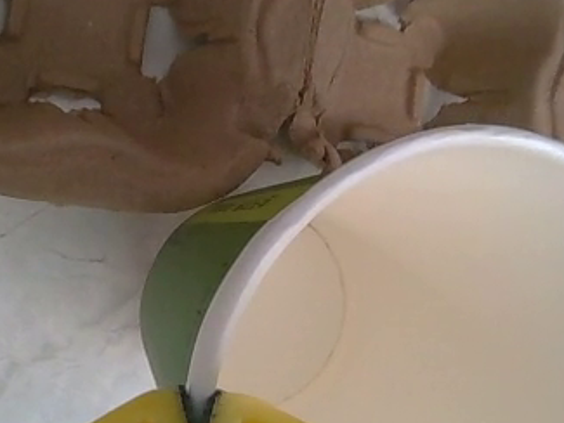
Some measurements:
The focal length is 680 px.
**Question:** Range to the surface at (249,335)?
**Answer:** 18.7 cm

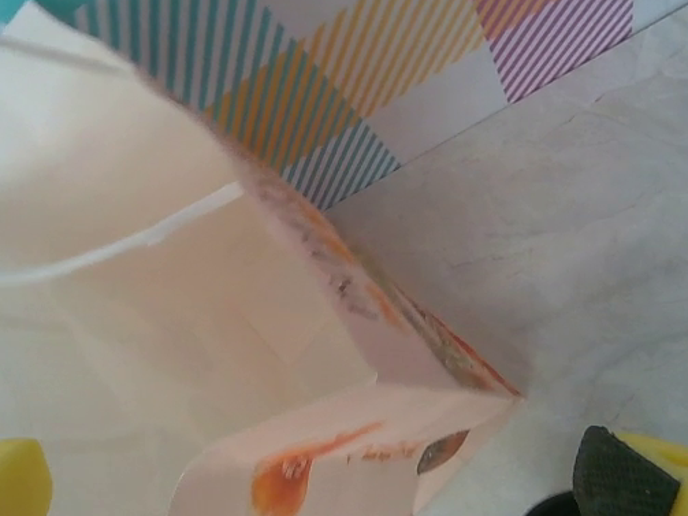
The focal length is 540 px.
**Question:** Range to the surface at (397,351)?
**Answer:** 14.5 cm

